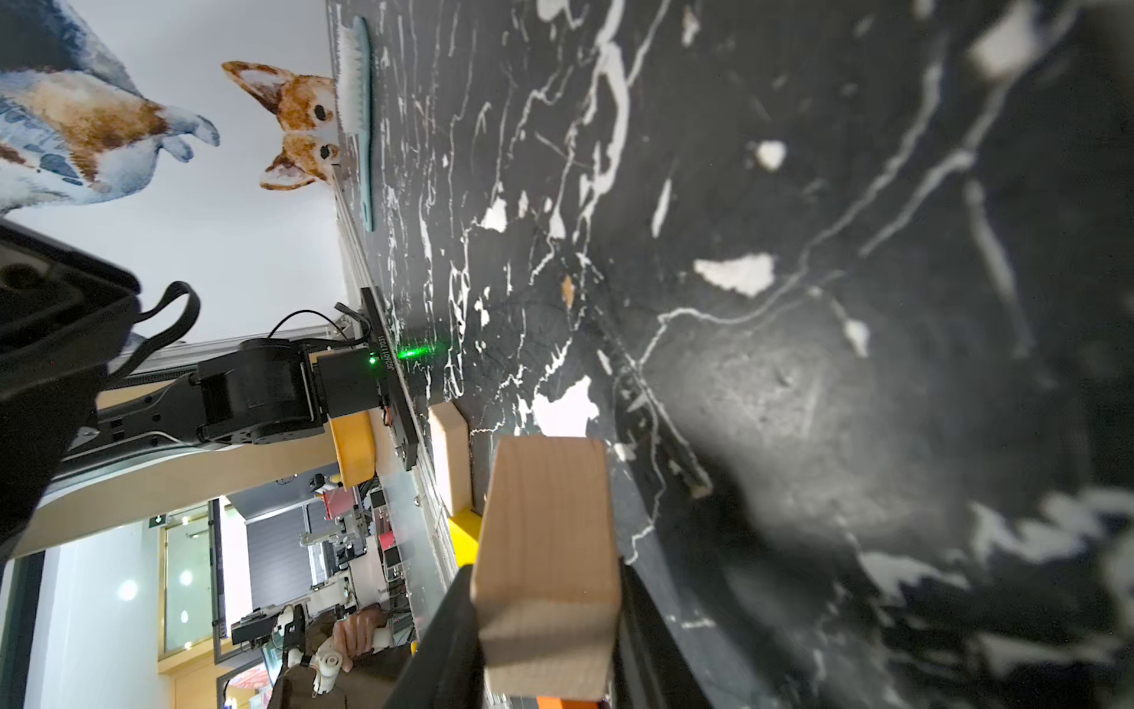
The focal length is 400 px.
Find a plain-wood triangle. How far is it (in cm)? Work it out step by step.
Pixel: (547, 565)
Edge pixels: (475, 561), (619, 572)
Apparent span = sqrt((619 - 475)^2 + (572 - 561)^2) = 144 px
Physical span: about 2.7 cm
Distance from the camera = focal length * physical span / apparent span = 400 * 2.7 / 144 = 7.5 cm
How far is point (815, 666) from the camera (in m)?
0.071
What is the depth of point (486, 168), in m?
0.147
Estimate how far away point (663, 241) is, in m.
0.083
